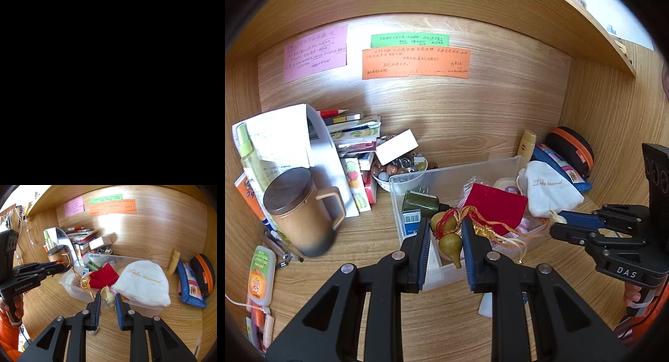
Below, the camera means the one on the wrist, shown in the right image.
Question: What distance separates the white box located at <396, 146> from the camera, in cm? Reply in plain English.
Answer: About 27.1 centimetres.

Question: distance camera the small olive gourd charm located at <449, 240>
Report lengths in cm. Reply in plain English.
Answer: About 10.7 centimetres.

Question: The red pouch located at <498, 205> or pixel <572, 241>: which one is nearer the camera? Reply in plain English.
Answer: The closer one is pixel <572, 241>.

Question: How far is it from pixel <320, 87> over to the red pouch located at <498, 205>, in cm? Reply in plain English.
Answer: It comes to 36.7 centimetres.

